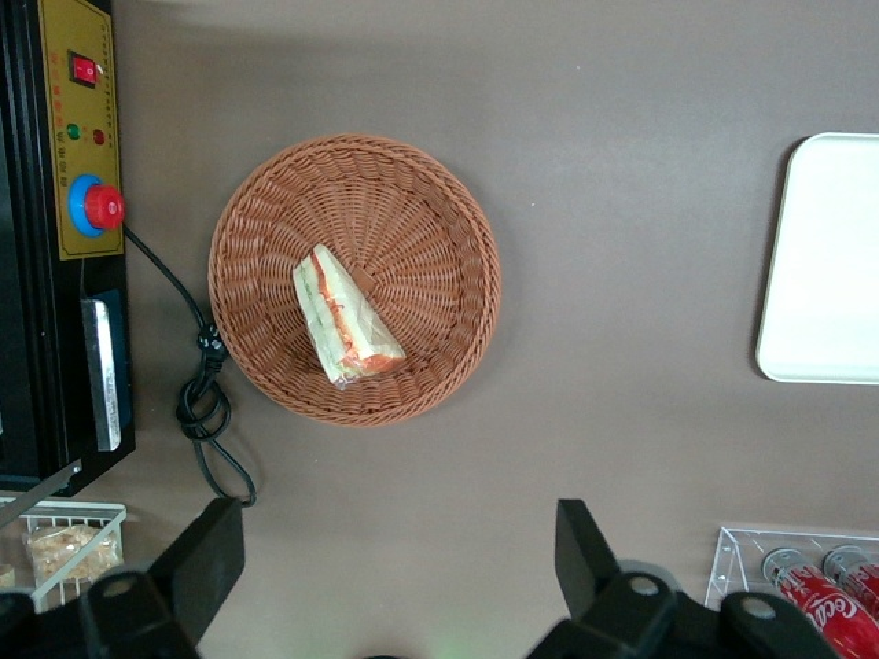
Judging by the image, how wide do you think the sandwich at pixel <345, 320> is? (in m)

about 0.07 m

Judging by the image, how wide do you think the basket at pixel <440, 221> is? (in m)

about 0.29 m

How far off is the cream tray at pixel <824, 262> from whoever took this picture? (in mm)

about 572 mm

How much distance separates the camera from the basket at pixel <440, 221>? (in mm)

about 553 mm

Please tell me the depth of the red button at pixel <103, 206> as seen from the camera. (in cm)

about 49 cm

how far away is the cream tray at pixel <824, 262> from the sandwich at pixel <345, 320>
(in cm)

about 51 cm

